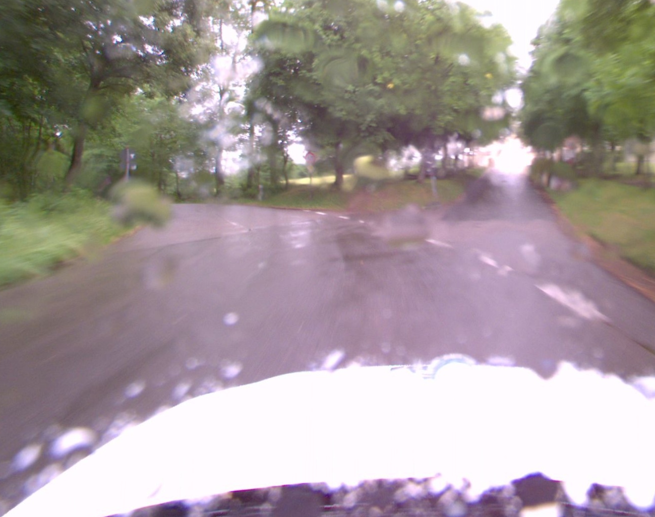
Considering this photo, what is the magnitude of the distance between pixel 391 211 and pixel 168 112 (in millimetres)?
35127

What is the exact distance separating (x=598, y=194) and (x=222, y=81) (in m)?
34.9

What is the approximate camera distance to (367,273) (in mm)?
8346

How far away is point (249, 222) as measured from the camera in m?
20.0

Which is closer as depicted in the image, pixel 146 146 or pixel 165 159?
pixel 165 159

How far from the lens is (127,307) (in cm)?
716

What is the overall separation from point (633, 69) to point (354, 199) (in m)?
15.1

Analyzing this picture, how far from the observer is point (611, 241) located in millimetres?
9780

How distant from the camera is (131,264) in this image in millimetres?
11045

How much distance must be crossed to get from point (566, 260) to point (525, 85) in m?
30.9

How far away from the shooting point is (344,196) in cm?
2692

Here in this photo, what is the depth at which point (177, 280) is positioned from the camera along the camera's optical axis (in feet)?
28.7

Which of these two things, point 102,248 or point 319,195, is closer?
point 102,248

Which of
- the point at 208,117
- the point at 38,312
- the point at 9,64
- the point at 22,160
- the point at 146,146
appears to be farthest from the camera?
the point at 146,146

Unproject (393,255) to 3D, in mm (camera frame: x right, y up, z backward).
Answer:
(1414, 70, -10274)

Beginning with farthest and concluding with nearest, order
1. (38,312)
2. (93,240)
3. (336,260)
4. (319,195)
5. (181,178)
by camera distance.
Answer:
1. (181,178)
2. (319,195)
3. (93,240)
4. (336,260)
5. (38,312)

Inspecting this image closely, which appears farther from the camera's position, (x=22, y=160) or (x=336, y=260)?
(x=22, y=160)

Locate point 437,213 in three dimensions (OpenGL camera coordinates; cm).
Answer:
(474, 186, -2030)

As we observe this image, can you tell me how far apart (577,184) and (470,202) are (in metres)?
6.80

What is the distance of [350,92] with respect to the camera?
24.1 m

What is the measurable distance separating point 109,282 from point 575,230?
1174 centimetres

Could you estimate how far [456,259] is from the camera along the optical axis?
9.22 m

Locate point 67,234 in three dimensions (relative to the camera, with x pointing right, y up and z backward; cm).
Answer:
(-625, 72, -1365)
